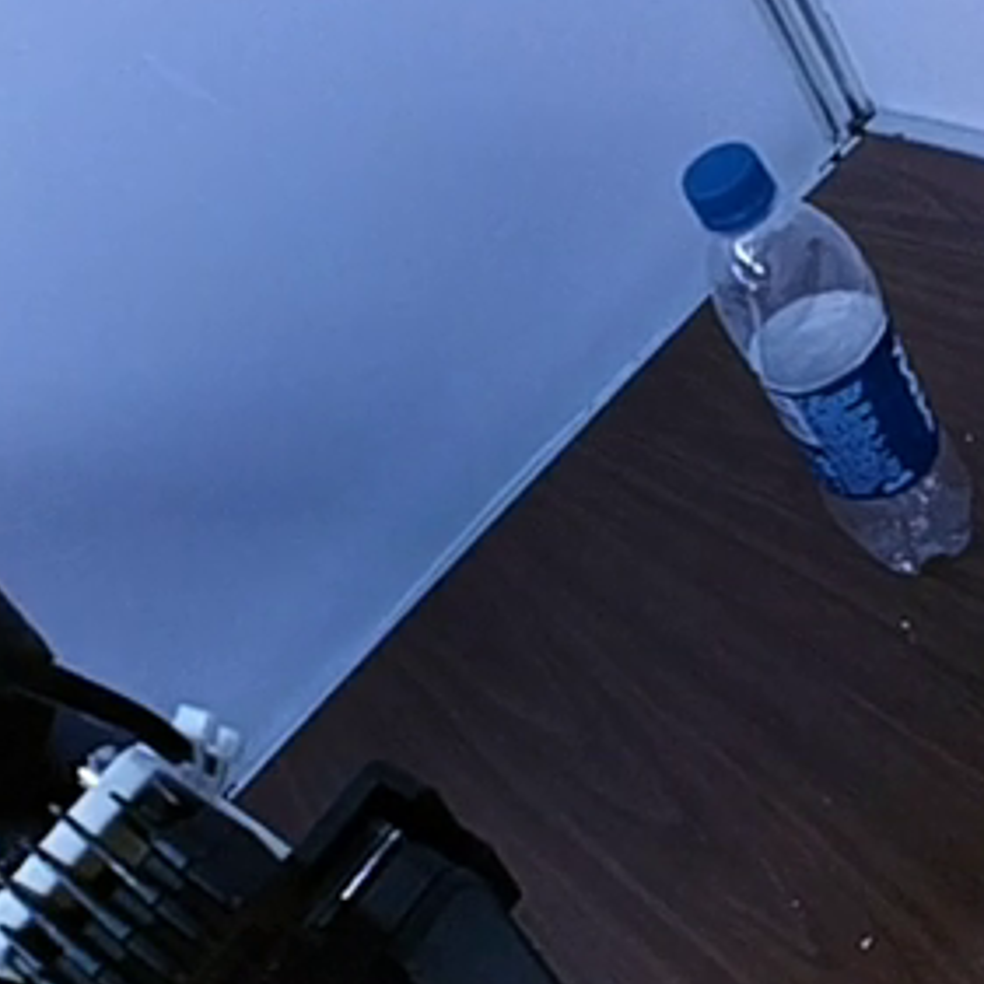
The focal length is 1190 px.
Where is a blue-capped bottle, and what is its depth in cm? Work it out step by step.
Pixel: (793, 285)
Opposite edges: (768, 389), (886, 321)
Size in the image = sqrt((886 - 768)^2 + (389 - 321)^2) = 136 px
True size ≈ 5.4 cm
Distance from the camera = focal length * true size / size in the image = 1190 * 5.4 / 136 = 47.2 cm
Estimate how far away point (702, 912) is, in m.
0.498
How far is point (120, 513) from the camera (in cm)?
64.5
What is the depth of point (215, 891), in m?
0.130
